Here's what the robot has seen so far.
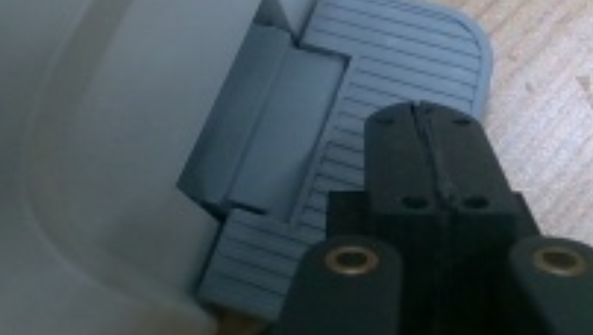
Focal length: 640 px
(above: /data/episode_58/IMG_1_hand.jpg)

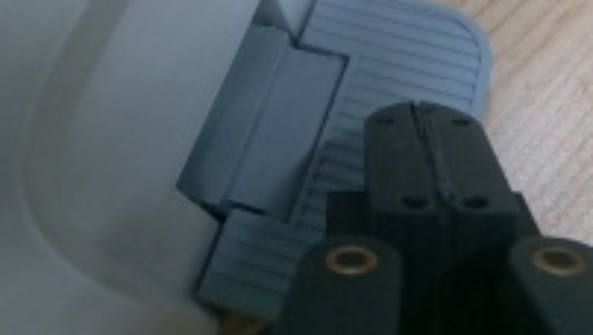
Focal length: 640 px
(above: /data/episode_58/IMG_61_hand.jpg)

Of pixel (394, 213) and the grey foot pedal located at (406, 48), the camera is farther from the grey foot pedal located at (406, 48).
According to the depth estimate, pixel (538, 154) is 0.12 metres from the camera.
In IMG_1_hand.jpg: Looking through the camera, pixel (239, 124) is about 0.12 metres away.
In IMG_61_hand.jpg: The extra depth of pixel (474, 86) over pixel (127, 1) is 0.05 metres.
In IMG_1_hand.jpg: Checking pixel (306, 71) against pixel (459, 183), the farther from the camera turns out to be pixel (306, 71).
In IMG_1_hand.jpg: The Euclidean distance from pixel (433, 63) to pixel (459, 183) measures 0.05 metres.
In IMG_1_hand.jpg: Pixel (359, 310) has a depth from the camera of 0.06 metres.
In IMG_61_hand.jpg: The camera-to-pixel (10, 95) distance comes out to 0.06 metres.
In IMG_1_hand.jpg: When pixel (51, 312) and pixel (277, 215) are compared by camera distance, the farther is pixel (277, 215).
